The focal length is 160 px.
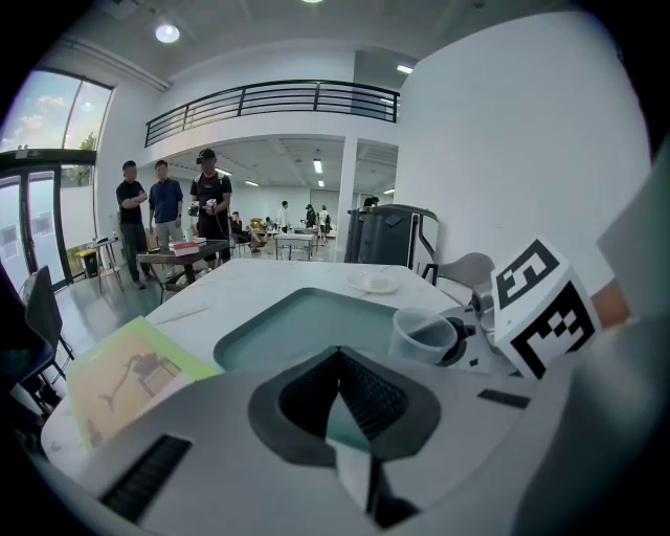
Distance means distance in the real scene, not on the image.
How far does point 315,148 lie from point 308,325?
13.186 feet

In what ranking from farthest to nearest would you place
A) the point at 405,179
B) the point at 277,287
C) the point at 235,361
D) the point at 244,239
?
the point at 244,239 > the point at 405,179 > the point at 277,287 > the point at 235,361

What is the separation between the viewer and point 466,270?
1.005 m

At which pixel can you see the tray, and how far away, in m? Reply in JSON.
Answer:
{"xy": [304, 314], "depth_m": 0.284}

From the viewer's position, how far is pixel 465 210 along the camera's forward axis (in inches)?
44.38

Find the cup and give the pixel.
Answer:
(424, 337)

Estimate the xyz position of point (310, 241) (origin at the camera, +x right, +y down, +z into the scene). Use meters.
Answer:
(-0.482, -0.532, 2.940)

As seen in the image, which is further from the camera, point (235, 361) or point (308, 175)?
point (308, 175)

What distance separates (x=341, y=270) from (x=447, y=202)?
1.535 m

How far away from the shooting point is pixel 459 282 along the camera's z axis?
1039 mm

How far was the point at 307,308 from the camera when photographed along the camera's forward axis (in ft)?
1.000

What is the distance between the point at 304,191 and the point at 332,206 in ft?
3.743

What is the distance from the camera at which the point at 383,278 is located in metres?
0.460

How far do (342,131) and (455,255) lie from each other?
2637mm

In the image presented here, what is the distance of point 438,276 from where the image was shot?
4.006 ft

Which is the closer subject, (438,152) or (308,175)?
(438,152)

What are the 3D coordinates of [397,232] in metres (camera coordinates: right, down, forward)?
(0.513, -0.304, 1.248)

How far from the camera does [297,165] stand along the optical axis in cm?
413.2

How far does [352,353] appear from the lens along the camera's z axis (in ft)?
0.282
